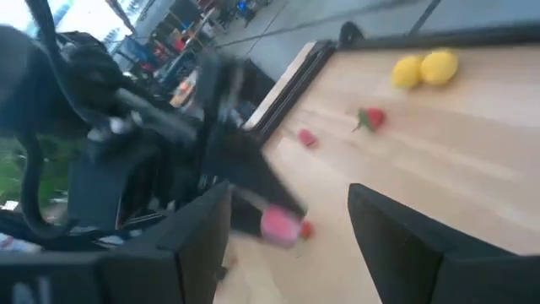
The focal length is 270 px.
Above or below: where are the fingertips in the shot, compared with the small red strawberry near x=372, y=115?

below

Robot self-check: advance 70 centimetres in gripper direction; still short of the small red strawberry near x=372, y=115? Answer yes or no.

no

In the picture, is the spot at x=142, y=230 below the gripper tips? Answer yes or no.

yes

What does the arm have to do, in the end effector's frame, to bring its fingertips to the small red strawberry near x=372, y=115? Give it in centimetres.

14.6 centimetres to the right, then 3.8 centimetres down, then 31.6 centimetres forward

